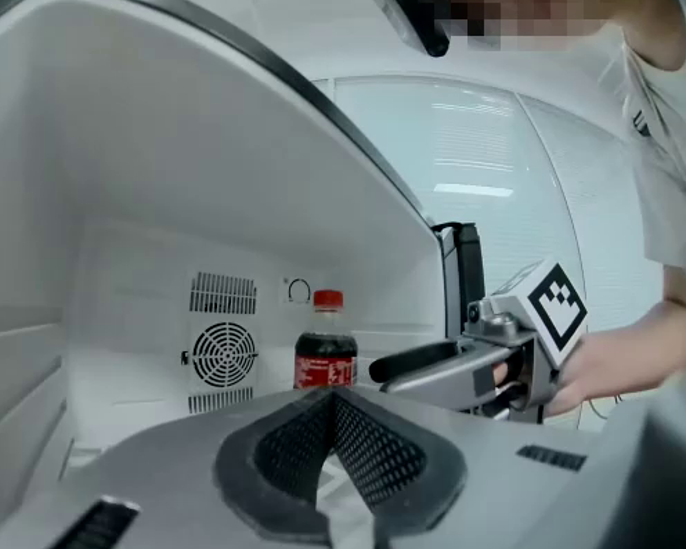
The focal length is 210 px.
Looking at this photo, what's the depth of the round fan grille? Report lengths in millimeters.
=> 214 mm
Give the pixel coordinates of a bottle.
=> (x=324, y=347)
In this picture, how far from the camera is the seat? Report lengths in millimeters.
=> seat not visible
